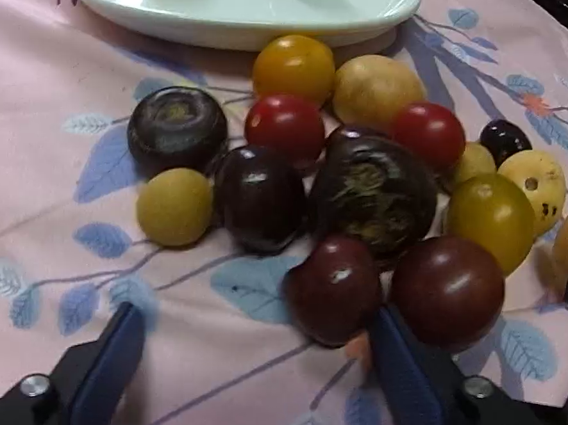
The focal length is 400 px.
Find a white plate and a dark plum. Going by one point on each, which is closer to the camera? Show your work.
White plate: pixel (243, 4), depth ≈ 23.6 cm
Dark plum: pixel (335, 288), depth ≈ 10.6 cm
Comparison: 10.6 < 23.6
Closer to the camera: dark plum
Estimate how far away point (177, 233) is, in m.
0.125
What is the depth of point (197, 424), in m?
0.099
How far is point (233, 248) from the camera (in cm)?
13.7
